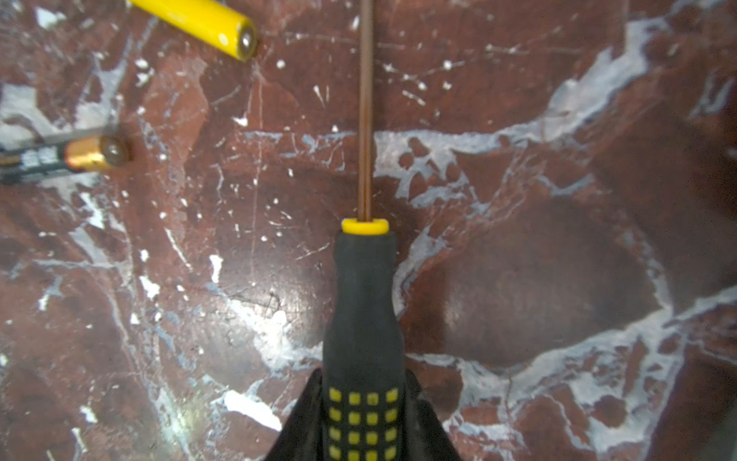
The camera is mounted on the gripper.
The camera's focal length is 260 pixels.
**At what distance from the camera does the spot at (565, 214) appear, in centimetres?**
8.6

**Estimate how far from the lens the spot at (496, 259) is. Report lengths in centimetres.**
9.0

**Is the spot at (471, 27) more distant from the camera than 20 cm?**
no

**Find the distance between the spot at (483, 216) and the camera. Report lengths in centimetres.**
8.7

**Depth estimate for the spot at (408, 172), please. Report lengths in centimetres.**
8.6

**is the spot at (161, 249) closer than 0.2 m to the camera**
yes

